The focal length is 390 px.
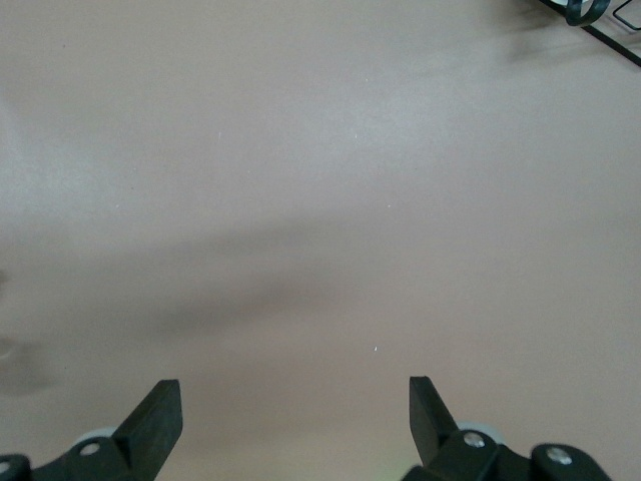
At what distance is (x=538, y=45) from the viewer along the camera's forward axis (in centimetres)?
53.6

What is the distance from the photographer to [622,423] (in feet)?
2.085

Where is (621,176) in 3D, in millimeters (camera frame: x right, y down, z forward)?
(440, -96, 566)

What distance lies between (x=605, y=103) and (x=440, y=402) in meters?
0.611

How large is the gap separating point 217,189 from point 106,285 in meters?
0.234

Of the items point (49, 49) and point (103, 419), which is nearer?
point (49, 49)

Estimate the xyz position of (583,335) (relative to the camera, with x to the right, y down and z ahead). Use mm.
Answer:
(413, 148, 609)

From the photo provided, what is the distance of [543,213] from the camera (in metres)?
0.576

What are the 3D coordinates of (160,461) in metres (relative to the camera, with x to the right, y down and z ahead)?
(-0.055, 0.074, 0.129)

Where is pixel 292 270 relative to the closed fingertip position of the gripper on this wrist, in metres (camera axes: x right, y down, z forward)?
(-0.035, -0.017, 0.431)

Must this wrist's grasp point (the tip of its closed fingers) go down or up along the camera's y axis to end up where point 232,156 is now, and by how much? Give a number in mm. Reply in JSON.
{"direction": "up", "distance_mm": 184}

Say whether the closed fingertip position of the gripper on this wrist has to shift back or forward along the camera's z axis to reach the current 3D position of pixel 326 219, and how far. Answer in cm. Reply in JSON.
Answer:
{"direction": "forward", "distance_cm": 41.7}

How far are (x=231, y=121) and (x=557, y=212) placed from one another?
0.500 meters

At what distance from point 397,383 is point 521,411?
21.3 cm

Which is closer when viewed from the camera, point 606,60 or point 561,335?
point 606,60

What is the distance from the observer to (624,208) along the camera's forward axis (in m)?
0.574

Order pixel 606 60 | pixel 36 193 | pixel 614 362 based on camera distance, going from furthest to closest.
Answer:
pixel 614 362 > pixel 36 193 > pixel 606 60

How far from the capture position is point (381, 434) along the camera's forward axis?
64.3 centimetres

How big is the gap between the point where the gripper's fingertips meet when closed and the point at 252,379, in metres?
0.502

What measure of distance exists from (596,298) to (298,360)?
0.476 m

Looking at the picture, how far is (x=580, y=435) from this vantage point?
2.099 feet

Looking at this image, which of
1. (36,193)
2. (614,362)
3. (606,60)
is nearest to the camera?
(606,60)

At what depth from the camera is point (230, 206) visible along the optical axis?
57.9cm

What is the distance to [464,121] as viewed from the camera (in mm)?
555

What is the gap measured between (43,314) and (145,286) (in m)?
0.174

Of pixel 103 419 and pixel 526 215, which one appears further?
pixel 103 419

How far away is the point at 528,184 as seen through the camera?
0.569 m
